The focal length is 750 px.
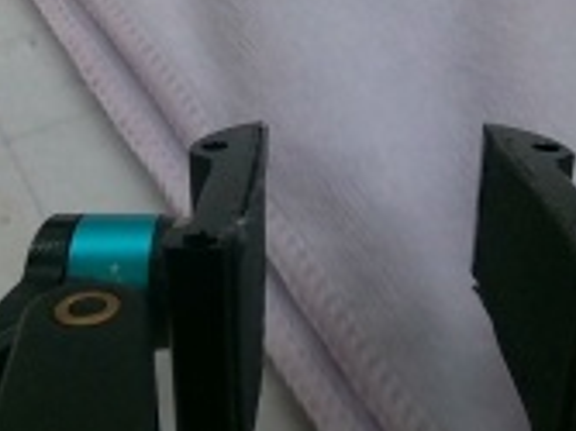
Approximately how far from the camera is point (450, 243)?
137 millimetres

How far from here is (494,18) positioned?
171mm

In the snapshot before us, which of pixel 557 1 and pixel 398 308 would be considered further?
pixel 557 1

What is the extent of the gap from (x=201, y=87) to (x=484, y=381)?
0.08m

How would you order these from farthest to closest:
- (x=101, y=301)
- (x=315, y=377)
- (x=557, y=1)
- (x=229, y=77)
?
1. (x=557, y=1)
2. (x=229, y=77)
3. (x=315, y=377)
4. (x=101, y=301)

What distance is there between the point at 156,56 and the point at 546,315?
9.9cm

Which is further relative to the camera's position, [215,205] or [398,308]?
[398,308]

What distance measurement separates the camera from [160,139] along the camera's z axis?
141mm

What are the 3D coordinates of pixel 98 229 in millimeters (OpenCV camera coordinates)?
(-20, 1, 80)

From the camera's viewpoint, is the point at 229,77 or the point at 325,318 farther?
the point at 229,77

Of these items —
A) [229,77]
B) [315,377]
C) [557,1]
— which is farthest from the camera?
[557,1]

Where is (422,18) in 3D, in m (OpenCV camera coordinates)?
(0.031, -0.045, 0.168)

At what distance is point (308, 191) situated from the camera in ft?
0.46

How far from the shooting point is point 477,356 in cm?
12.6

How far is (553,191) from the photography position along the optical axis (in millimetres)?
85

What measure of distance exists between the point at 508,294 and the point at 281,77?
0.08 meters

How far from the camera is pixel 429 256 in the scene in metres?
0.14

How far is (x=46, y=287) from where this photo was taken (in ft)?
0.26

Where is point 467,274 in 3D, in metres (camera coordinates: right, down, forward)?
(0.032, 0.010, 0.134)

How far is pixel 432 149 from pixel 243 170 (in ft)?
0.23

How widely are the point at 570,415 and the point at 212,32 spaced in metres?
0.11

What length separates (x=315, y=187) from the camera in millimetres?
140
